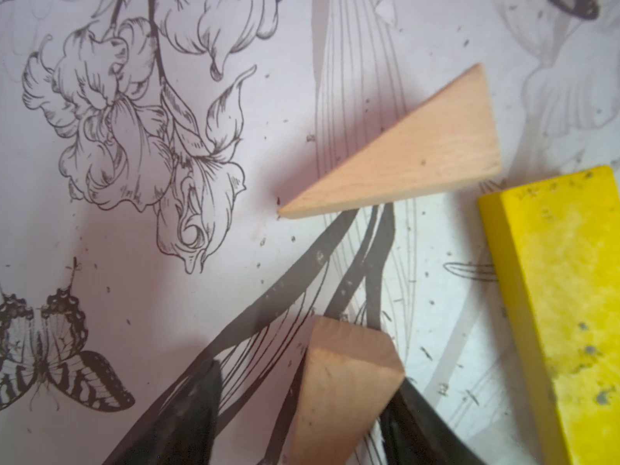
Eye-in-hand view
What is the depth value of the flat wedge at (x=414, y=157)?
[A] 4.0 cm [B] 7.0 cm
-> [B] 7.0 cm
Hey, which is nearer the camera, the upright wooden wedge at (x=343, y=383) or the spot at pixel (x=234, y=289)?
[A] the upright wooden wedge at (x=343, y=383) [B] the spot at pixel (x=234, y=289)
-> [A] the upright wooden wedge at (x=343, y=383)
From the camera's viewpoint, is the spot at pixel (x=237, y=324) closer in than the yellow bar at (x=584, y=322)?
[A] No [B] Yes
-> [A] No
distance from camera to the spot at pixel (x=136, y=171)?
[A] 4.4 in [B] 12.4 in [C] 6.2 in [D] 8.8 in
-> [A] 4.4 in
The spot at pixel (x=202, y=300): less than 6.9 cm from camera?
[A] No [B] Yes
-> [A] No
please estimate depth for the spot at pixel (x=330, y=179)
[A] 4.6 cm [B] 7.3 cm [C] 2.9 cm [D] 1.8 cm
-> [B] 7.3 cm
